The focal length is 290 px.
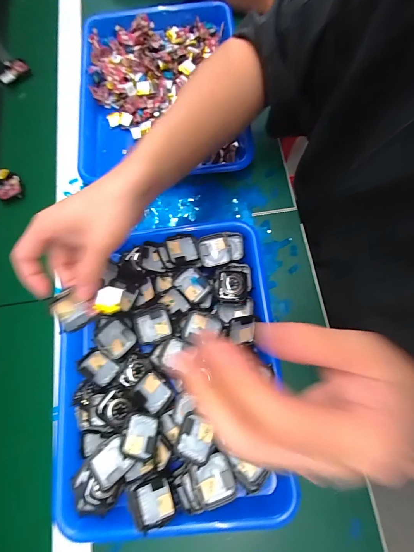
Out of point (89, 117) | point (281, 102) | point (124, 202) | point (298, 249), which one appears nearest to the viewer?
point (124, 202)

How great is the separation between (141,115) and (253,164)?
7.34 inches

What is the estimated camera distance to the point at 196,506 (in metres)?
0.27

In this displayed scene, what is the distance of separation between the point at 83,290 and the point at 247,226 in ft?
0.69

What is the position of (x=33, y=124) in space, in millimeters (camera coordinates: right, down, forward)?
(-349, -303, 578)

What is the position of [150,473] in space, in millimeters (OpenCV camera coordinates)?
(-56, 199, 277)

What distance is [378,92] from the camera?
0.27 meters

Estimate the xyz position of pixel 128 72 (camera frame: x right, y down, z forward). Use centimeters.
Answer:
(-11.9, -30.7, 44.3)

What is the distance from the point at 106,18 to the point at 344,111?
0.44m

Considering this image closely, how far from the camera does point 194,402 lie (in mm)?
299

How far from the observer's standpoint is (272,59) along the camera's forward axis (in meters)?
0.29

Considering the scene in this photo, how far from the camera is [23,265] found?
25.8cm

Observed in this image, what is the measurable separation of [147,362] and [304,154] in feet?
1.04

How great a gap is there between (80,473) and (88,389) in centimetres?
8.6

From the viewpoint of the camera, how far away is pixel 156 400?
12.24 inches

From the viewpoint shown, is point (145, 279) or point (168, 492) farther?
point (145, 279)

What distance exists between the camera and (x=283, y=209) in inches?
15.94

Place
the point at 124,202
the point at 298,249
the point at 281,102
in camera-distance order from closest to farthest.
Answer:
the point at 124,202, the point at 281,102, the point at 298,249

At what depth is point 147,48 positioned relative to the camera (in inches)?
18.55

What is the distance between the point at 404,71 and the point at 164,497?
1.443ft

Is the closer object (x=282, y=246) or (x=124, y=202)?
(x=124, y=202)

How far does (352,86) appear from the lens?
0.910 feet
